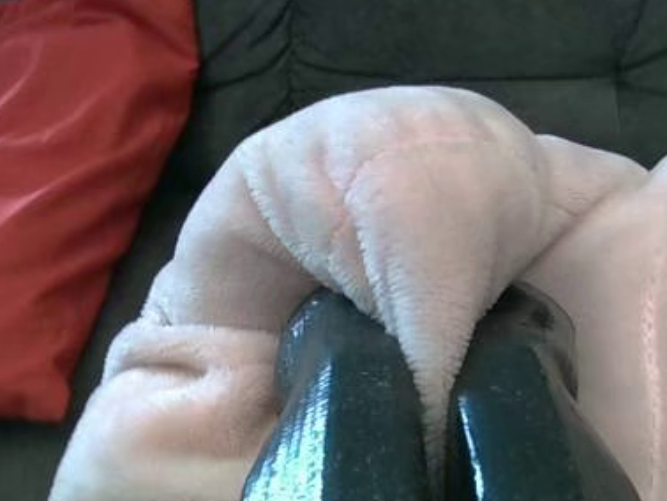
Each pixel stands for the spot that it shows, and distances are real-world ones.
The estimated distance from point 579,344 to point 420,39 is 72.0 cm.
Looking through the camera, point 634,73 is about 70.7 cm away.
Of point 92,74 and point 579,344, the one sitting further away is point 92,74.
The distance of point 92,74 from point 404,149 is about 78.7 cm.
